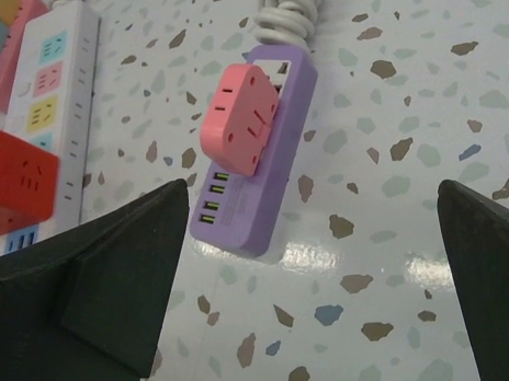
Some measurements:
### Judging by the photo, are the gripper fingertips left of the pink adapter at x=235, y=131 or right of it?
Right.

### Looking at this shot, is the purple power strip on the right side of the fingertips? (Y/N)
N.

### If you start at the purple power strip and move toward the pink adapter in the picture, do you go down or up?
Up.

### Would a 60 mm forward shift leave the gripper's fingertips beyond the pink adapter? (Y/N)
N.

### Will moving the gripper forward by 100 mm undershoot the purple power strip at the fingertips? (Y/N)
N.

